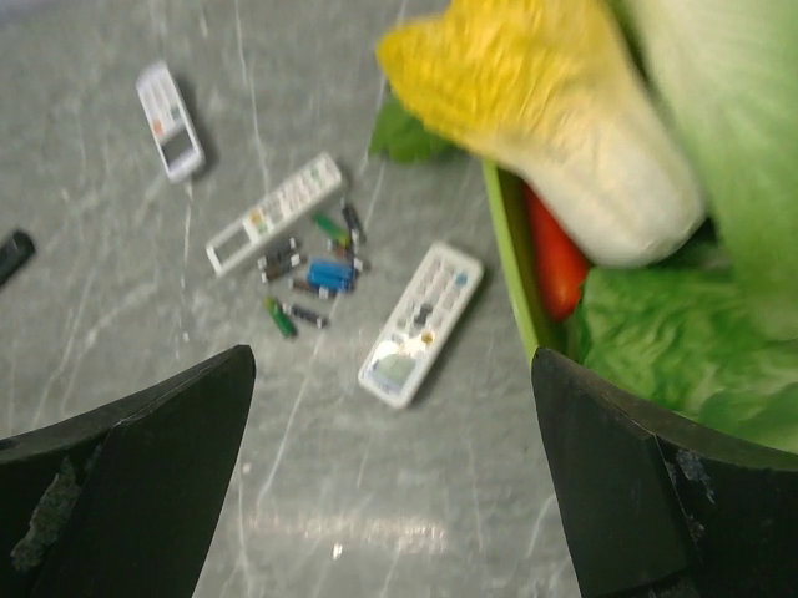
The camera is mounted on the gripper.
Query: If a tracker's offset is estimated x minus true x (rightward positive), and it put the estimate on the small white remote at <414, 335> when the truth was the slim white remote at <181, 152>, is the offset positive or negative?
Result: Positive
Query: Which way does the slim white remote at <181, 152> travel if it's shoved inward, toward the photo's middle, left or right?
Result: Right
Query: Nudging the green vegetable tray at <539, 330> so it sits further from the image's vertical centre line means moving it which way, right or left?
Result: Right
